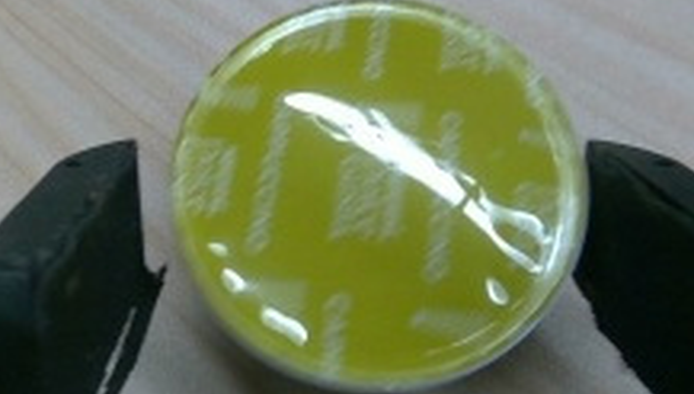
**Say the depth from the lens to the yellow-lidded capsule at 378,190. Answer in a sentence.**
The yellow-lidded capsule at 378,190 lies at roughly 0.079 meters from the camera.

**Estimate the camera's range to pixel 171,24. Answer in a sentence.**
The camera sees pixel 171,24 at a depth of 0.138 meters.

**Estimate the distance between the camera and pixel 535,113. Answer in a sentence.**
Pixel 535,113 appears at a camera distance of 0.081 meters.

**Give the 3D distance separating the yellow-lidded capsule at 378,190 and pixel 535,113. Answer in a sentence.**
Measured point to point, the yellow-lidded capsule at 378,190 and pixel 535,113 are 0.020 meters apart.

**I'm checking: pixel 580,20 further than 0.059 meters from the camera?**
Yes

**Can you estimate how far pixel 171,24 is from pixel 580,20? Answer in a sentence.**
The segment joining pixel 580,20 and pixel 171,24 has a length of 0.082 meters.

